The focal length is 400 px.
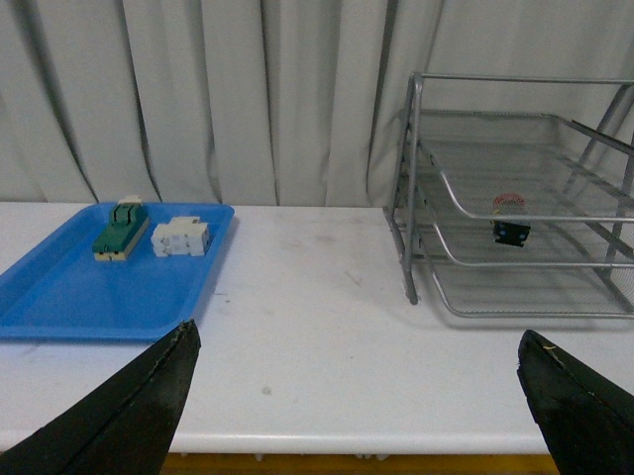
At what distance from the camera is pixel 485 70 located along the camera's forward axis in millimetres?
616

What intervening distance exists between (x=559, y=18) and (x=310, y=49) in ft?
1.218

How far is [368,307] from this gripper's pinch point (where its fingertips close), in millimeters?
428

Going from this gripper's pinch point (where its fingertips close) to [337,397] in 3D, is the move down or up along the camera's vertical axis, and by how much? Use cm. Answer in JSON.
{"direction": "down", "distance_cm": 13.3}

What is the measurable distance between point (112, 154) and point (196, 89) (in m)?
0.204

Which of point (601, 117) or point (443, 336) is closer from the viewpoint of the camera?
point (443, 336)

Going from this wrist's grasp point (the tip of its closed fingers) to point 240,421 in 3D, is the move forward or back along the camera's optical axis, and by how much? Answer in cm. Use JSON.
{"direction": "forward", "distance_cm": 26.7}

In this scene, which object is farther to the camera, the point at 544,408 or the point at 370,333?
the point at 370,333

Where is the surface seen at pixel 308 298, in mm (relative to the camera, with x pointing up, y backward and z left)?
(-74, -537, 11)

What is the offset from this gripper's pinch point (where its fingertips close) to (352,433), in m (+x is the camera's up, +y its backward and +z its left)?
(-0.153, -0.258, -0.024)

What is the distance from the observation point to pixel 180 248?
61.1 centimetres

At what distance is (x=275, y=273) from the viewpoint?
0.584m

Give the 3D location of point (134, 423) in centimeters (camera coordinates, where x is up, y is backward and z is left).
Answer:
(-3.3, -7.2, 3.4)

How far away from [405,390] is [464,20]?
0.527 meters

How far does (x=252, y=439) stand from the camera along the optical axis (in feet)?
1.155

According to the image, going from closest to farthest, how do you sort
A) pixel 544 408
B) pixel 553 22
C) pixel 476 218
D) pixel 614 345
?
pixel 544 408 < pixel 476 218 < pixel 614 345 < pixel 553 22

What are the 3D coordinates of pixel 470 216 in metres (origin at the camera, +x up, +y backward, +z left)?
(0.026, -0.375, -0.146)

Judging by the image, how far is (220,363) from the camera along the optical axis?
0.432 m

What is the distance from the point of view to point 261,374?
0.420 metres

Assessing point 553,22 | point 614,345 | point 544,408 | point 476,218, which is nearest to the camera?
point 544,408

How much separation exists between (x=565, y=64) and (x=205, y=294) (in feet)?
2.128

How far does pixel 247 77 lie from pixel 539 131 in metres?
0.495

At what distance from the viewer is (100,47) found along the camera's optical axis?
0.605 m

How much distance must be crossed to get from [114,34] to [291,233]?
412 mm

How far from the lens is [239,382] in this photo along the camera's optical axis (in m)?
0.409

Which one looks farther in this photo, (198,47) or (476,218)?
(198,47)

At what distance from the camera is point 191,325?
98mm
